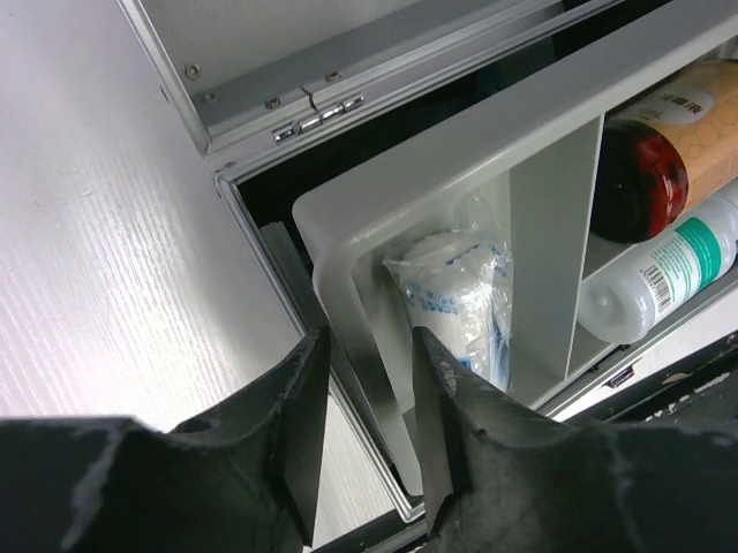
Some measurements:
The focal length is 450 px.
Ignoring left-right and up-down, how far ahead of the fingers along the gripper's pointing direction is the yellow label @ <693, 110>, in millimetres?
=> 86 millimetres
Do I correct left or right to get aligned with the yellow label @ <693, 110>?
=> right
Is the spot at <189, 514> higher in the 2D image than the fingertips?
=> no
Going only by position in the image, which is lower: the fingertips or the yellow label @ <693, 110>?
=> the fingertips
